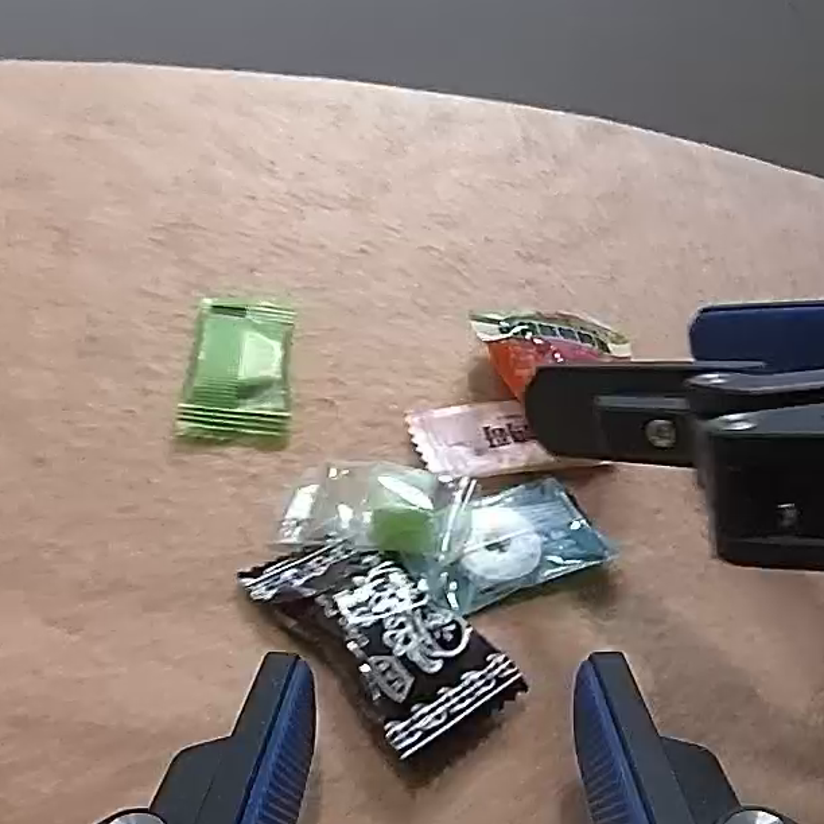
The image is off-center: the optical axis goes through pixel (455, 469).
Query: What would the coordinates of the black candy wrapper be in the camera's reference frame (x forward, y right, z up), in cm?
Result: (14.0, -0.4, -3.6)
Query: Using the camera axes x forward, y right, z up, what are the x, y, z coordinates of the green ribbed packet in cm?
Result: (17.9, -4.7, 1.4)
